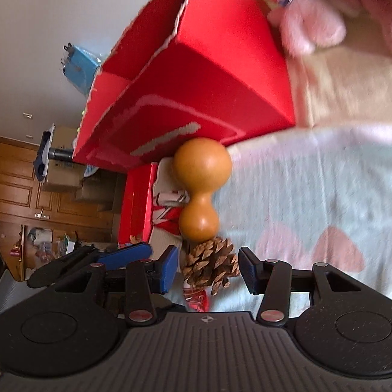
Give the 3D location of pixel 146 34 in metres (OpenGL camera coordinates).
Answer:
(-0.079, 0.243, -0.271)

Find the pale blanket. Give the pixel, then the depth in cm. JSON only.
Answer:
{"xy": [343, 205], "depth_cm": 13.6}

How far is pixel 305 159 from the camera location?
0.541 ft

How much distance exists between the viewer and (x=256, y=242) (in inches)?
7.44

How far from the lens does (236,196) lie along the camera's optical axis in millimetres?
216

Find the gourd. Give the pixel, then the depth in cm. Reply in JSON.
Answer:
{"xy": [200, 187], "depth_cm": 20.6}

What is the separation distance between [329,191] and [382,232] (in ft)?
0.17

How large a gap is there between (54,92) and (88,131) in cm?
113.8

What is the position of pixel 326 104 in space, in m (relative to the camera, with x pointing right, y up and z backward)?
(0.108, 0.077, -0.153)

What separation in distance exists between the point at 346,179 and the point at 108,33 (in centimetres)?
93.4

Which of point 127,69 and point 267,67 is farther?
point 127,69

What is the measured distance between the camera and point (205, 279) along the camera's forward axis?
0.569 feet

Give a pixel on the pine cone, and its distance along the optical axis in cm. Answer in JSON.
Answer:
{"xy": [211, 264], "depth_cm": 17.7}

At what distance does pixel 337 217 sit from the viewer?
138 millimetres

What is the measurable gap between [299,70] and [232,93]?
0.311 feet

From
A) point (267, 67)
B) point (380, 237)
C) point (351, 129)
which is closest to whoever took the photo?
point (380, 237)

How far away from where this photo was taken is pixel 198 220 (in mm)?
205

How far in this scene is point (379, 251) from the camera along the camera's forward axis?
0.11m

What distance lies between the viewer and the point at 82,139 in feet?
1.07

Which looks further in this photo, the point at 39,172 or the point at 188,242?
the point at 39,172
